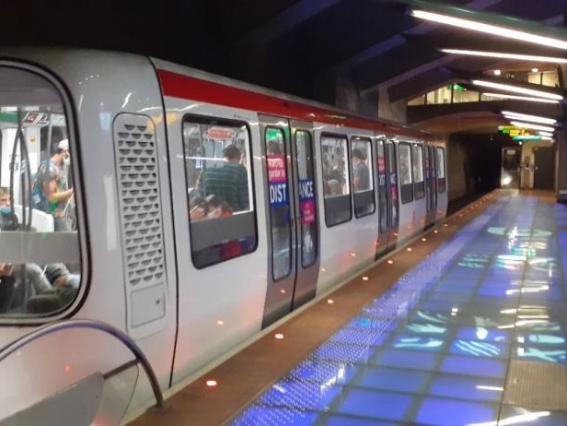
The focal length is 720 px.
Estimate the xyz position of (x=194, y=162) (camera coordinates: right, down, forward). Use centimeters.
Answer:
(-64, -36, 525)

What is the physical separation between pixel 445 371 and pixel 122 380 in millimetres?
2405

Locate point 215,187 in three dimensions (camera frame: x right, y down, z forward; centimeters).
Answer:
(-52, -19, 553)

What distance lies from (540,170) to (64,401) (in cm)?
3699

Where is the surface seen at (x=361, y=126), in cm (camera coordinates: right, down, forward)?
(110, -122, 1019)

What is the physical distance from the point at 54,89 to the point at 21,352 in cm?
147

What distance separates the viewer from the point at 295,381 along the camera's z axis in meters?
5.08

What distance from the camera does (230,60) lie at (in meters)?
11.1

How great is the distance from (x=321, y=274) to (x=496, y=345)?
2.44m

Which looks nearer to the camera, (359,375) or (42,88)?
(42,88)

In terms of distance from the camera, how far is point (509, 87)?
11.5 metres

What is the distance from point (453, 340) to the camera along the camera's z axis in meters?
6.18

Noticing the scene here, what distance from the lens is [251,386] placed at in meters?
4.94

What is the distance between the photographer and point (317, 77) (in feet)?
47.5

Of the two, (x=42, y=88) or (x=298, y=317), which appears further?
(x=298, y=317)

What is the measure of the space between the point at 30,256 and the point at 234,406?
1.56 m

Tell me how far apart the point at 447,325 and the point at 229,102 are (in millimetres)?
2920

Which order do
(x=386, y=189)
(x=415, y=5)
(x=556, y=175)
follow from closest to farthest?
1. (x=415, y=5)
2. (x=386, y=189)
3. (x=556, y=175)

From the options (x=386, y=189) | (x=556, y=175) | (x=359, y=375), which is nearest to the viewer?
(x=359, y=375)

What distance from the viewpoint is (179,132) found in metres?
4.94

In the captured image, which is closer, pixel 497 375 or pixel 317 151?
pixel 497 375

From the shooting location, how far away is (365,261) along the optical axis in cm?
999

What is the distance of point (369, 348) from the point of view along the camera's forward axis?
19.4 ft
